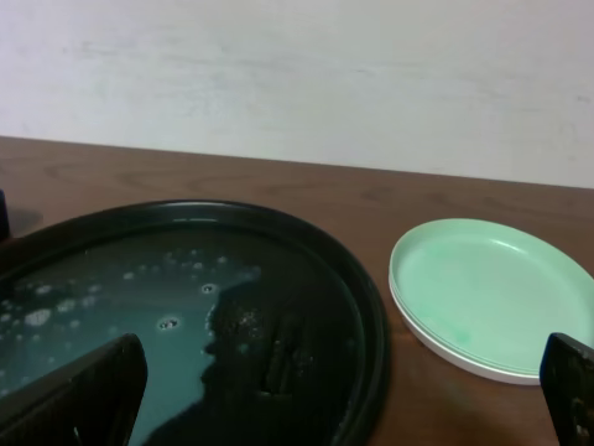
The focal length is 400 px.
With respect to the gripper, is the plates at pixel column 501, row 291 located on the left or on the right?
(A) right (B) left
A
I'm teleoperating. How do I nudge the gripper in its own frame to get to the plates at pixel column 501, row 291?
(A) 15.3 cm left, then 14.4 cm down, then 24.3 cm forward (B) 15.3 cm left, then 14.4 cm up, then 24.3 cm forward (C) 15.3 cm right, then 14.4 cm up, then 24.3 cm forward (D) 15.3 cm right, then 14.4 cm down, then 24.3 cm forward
D
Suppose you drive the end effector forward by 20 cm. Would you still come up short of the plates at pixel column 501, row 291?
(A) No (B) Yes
B
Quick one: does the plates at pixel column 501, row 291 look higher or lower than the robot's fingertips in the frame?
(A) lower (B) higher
B
